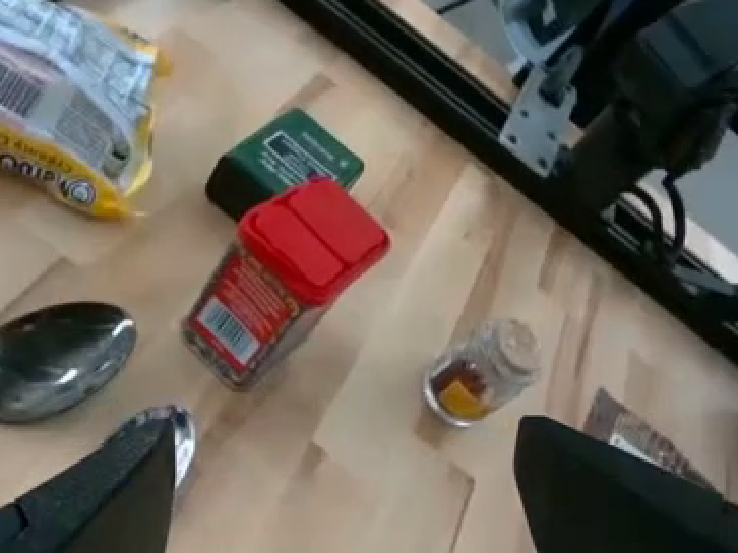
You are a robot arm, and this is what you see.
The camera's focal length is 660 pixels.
Determine if the end effector, advanced 3 in along its pointing direction, would still be short of the red-capped spice jar. Write 1 for yes and 0 for no. Answer: 1
Need the left-right offset of the red-capped spice jar wrt the fingertips. Answer: In the left-right direction, the red-capped spice jar is displaced from the claw by 0.7 in left.
